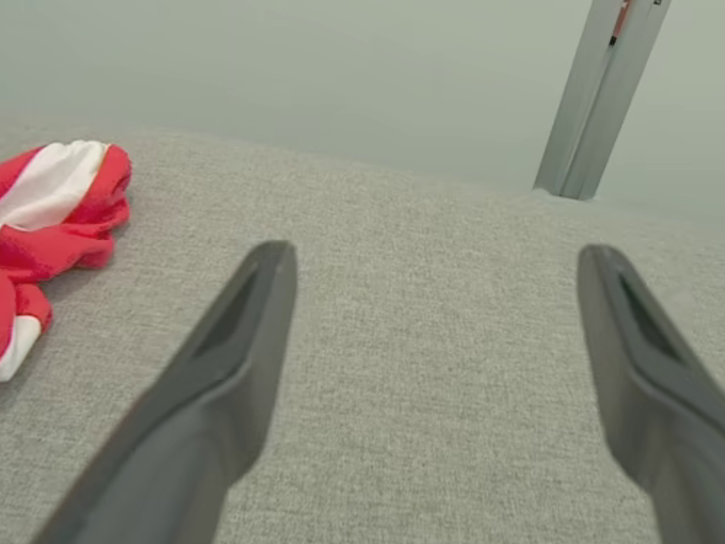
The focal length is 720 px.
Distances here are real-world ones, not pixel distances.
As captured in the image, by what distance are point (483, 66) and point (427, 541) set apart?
585 millimetres

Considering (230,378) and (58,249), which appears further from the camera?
(58,249)

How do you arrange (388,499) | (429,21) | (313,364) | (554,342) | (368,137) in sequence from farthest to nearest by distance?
1. (368,137)
2. (429,21)
3. (554,342)
4. (313,364)
5. (388,499)

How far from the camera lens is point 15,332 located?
10.14 inches

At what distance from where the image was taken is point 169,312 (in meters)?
0.302

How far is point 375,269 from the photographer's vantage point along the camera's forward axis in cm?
35.1

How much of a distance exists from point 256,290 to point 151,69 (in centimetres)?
71.3

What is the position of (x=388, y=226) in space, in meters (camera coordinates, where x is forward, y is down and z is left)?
(0.396, -0.026, -0.015)

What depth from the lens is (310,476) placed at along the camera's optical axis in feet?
0.809

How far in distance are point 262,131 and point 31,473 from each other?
58.2 centimetres

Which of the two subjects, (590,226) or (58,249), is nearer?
(58,249)

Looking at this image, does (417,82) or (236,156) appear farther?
(417,82)

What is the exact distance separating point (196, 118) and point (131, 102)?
6.9 cm

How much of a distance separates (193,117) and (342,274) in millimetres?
487

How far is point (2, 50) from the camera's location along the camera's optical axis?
74.1 centimetres

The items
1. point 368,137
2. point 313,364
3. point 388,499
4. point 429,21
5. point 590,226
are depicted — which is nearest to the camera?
point 388,499

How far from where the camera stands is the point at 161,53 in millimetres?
734

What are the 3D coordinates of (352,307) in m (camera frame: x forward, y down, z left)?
(0.324, 0.016, 0.004)

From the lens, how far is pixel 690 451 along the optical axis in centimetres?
7.1

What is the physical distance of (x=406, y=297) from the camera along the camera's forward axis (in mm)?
336

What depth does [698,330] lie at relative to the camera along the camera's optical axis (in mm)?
351

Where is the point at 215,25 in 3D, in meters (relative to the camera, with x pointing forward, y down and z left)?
(0.716, -0.250, 0.148)
